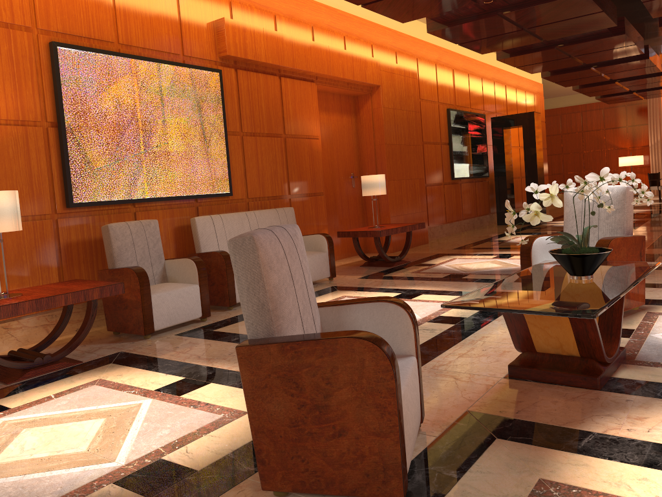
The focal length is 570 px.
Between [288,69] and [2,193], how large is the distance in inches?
175

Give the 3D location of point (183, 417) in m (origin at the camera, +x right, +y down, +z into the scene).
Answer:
(-0.76, 0.98, 2.94)

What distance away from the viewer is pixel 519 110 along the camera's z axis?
608 inches

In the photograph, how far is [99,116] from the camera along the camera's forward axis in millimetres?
5328

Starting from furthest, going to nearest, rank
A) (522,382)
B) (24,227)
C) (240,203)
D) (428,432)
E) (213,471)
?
(240,203)
(24,227)
(522,382)
(428,432)
(213,471)

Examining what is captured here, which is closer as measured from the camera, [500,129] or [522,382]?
[522,382]

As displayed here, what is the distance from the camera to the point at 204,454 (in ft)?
8.15

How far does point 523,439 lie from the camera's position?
2.40 meters

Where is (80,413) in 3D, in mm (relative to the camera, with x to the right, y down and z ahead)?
(-1363, 1020, 3116)

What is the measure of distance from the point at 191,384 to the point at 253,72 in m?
4.63

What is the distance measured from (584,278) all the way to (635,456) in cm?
120

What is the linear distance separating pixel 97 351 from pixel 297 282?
2.81 meters

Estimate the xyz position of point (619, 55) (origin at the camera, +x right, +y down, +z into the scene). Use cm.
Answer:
(564, -331, 1119)

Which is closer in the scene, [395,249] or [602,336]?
[602,336]

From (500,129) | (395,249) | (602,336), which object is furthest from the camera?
(500,129)

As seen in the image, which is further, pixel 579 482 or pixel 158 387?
pixel 158 387

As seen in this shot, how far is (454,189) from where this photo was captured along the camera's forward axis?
1188cm

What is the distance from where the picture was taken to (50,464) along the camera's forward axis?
2.51 meters

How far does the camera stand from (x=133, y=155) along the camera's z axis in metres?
5.61

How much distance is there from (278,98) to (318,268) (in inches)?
92.2

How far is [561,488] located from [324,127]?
291 inches

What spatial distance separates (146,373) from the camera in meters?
3.75

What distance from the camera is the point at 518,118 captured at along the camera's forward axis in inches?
505
